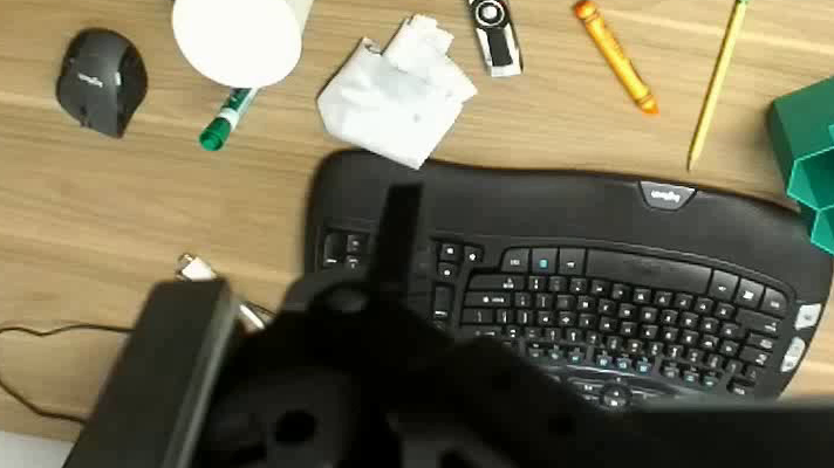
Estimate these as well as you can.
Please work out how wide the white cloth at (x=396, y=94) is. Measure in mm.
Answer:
103 mm
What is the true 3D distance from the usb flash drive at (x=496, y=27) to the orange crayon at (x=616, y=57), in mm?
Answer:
98 mm
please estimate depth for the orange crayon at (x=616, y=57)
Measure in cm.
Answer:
68 cm
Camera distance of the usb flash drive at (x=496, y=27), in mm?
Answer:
678 mm
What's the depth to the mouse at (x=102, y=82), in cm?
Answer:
71 cm
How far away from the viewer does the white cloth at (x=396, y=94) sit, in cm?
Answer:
72 cm
